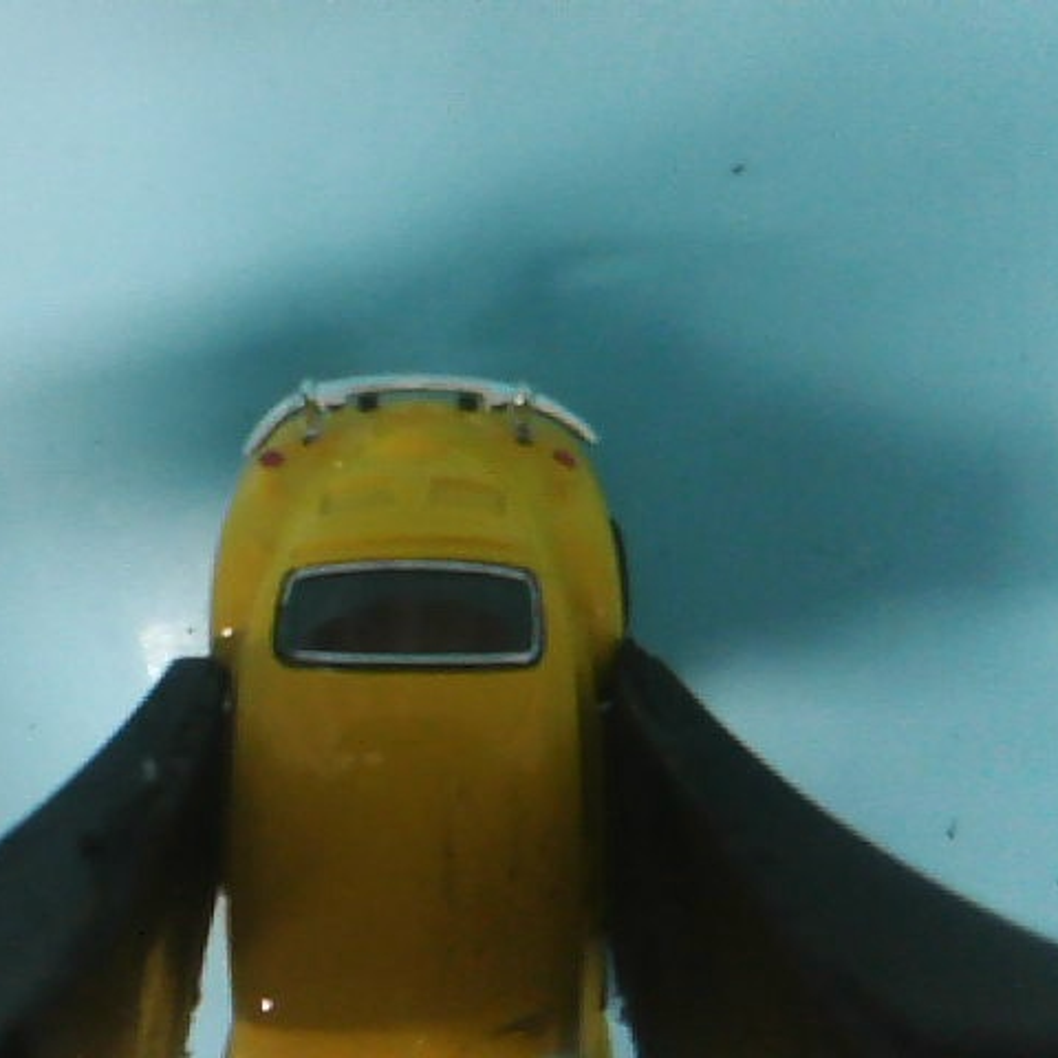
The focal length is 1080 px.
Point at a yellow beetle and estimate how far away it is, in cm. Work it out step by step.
Position in the image: (419, 589)
Opposite edges: (234, 716), (596, 716)
Apparent span = 596 − 234 = 362 px
Real span ≈ 3.5 cm
Distance from the camera = focal length × real span ÷ apparent span = 1080 × 3.5 ÷ 362 = 10.4 cm
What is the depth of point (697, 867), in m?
0.08
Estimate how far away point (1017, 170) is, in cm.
13.5
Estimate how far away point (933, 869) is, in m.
0.15
